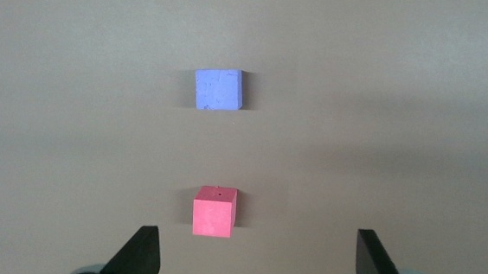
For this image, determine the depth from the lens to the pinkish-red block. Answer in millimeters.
about 521 millimeters
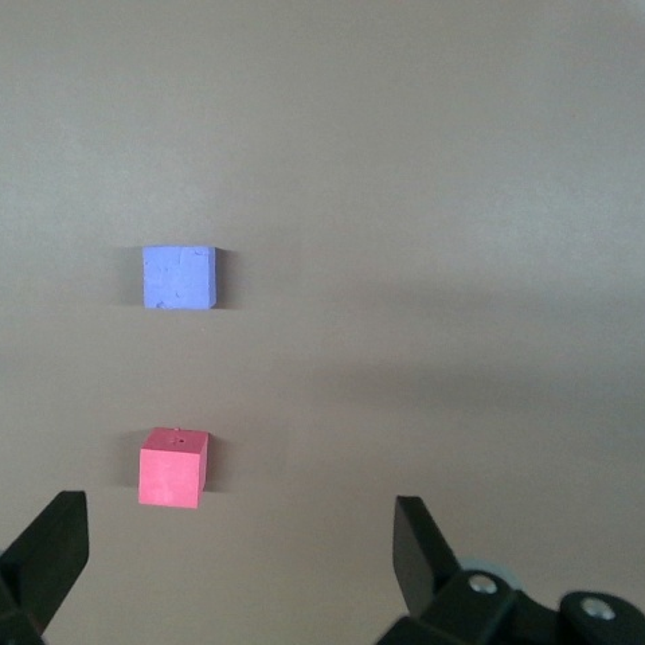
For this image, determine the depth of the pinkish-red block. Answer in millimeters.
about 518 millimeters
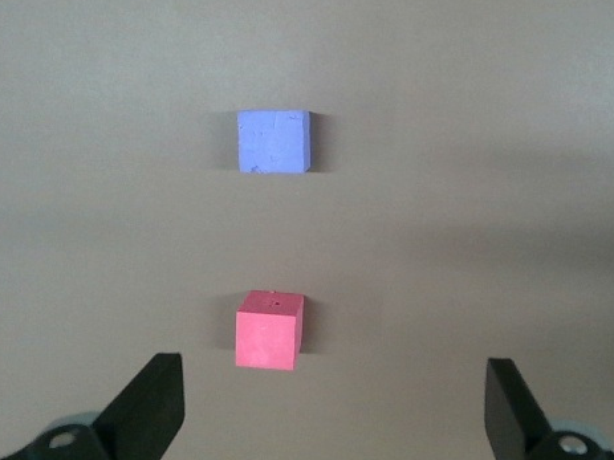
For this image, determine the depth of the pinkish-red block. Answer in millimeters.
about 515 millimeters
